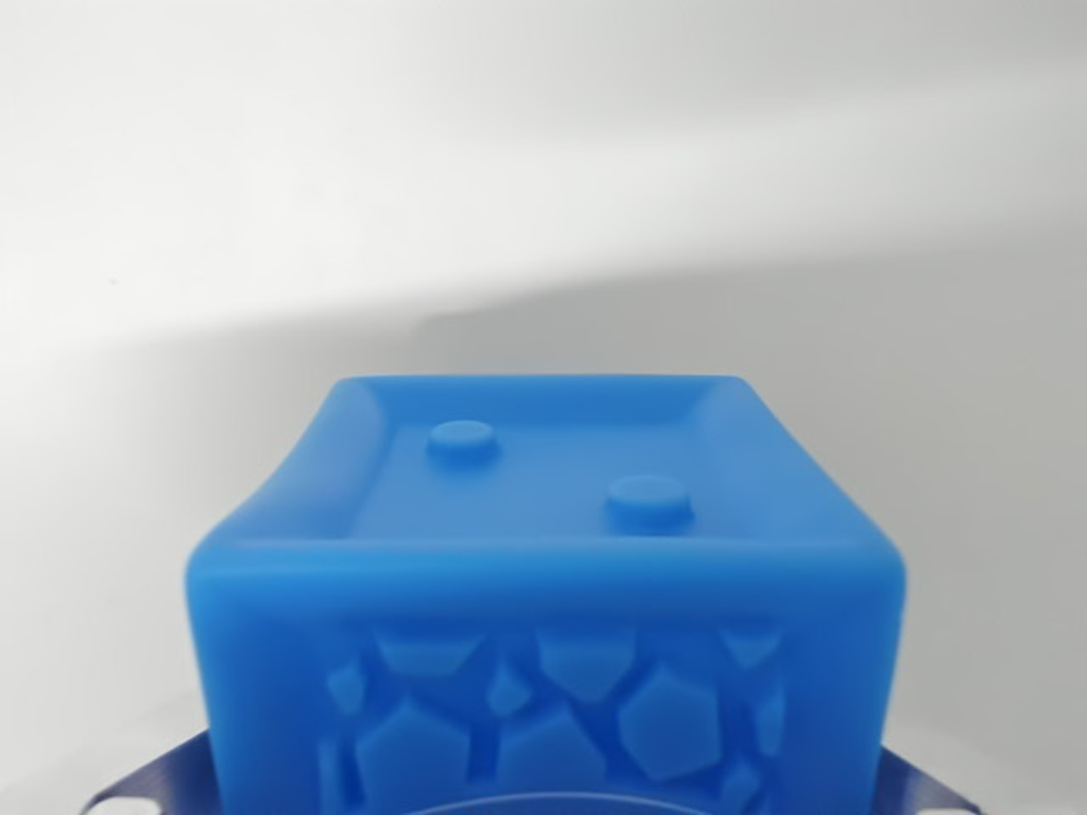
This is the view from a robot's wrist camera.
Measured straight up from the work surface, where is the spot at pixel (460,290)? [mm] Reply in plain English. Its height is 0 mm.
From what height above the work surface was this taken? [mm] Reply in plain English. The camera is at 132 mm.
